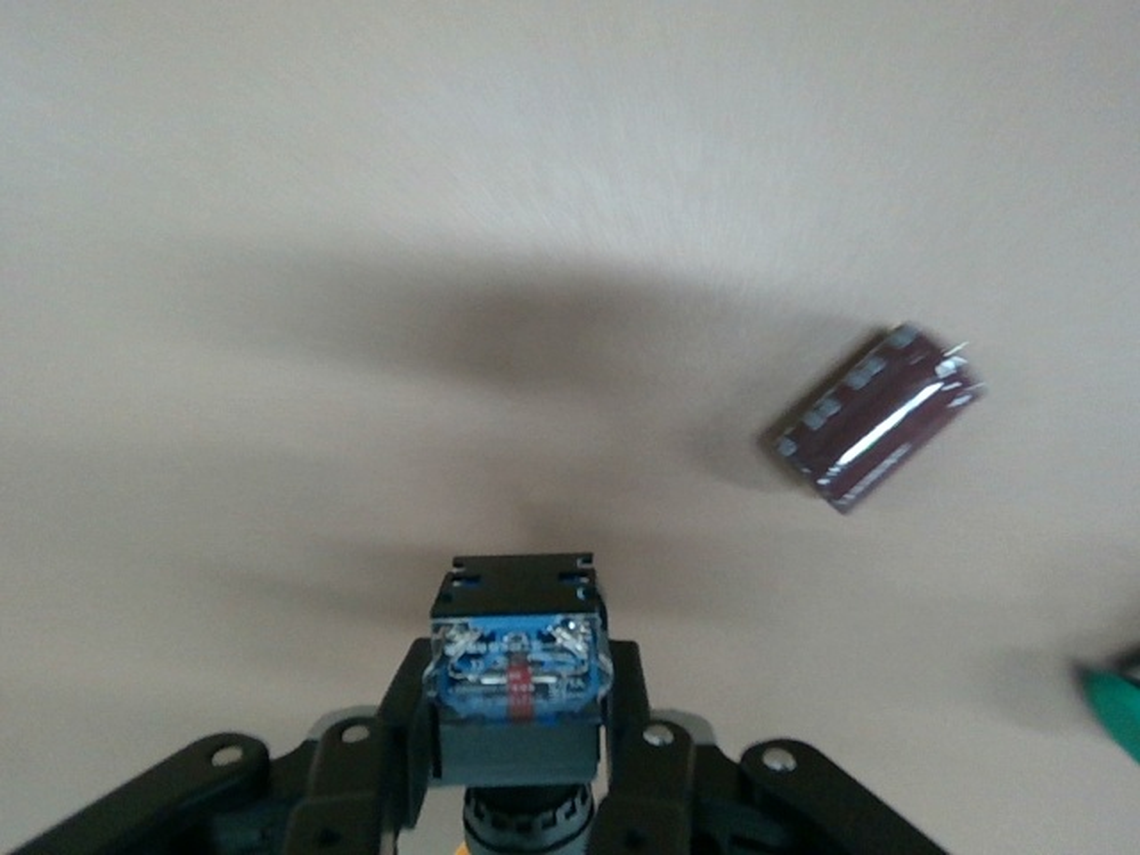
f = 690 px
I want to know how far the small dark-red ribbed component is from the camera. Answer in inches. Roughly is fine. 7 in
gripper aperture needed for the small dark-red ribbed component? Answer in inches. Roughly is fine. 1 in
The small dark-red ribbed component — how long is it? Answer in inches. Roughly is fine. 2 in
